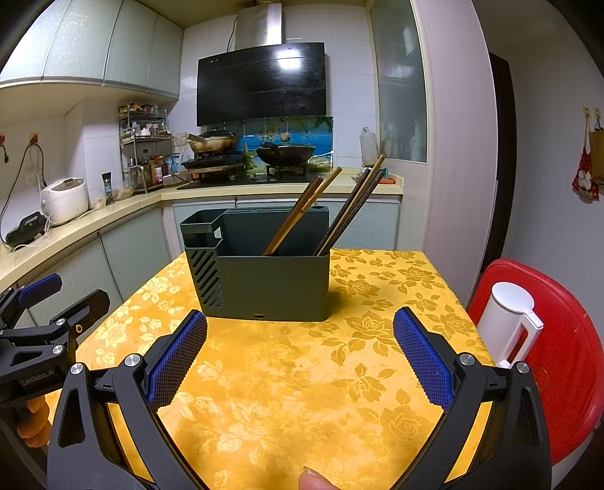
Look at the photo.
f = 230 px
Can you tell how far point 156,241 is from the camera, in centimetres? It's 104.6 cm away.
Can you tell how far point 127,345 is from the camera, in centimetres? It's 27.2 cm away.
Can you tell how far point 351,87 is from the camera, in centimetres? It's 123.4 cm away.
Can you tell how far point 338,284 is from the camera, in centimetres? It's 44.6 cm away.
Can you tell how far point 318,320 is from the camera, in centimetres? It's 34.9 cm away.
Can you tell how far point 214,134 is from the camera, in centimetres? It's 113.1 cm away.
